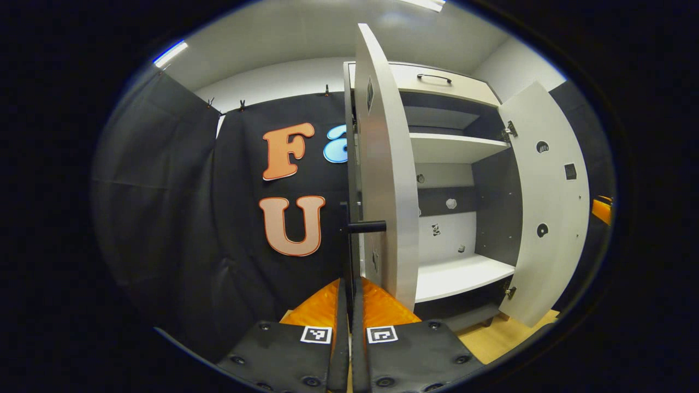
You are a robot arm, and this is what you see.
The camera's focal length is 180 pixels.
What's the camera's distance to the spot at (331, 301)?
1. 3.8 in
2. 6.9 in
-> 1.
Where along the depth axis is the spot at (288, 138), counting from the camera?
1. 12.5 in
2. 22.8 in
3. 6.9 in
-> 2.
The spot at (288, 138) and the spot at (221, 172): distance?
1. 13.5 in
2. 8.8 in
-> 1.
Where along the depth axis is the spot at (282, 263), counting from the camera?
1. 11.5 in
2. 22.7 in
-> 2.
